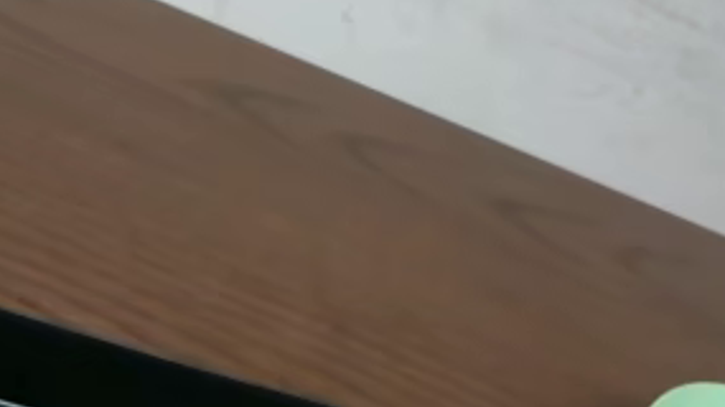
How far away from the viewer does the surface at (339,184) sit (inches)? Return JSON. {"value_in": 18.9}
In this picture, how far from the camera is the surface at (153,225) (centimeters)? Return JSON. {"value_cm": 37.9}
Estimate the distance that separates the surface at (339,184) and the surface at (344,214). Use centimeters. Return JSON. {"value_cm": 2.9}
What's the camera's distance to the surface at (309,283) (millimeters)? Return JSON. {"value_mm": 396}
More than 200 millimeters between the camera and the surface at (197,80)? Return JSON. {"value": true}
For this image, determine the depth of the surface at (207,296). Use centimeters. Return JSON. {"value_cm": 35.8}
